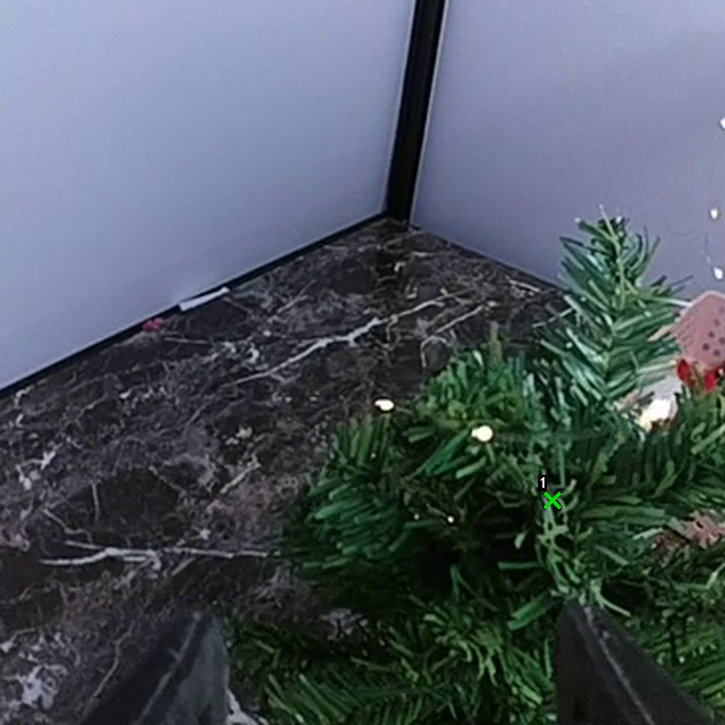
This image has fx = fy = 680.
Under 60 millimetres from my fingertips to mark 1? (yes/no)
No
